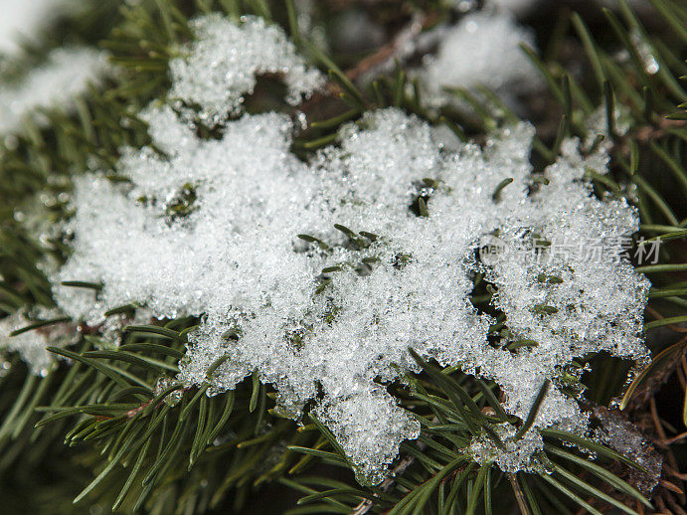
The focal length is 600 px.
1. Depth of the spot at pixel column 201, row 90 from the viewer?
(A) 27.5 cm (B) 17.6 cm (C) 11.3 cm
(C)
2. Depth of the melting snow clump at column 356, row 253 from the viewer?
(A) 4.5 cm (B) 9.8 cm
(B)
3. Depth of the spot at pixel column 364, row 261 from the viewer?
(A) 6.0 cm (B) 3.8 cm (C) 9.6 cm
(C)
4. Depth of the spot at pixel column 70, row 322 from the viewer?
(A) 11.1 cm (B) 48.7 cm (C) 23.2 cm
(A)
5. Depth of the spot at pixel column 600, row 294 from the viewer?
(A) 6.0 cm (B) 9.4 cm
(B)
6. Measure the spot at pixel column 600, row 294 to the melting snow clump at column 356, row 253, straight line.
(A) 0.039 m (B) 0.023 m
(A)
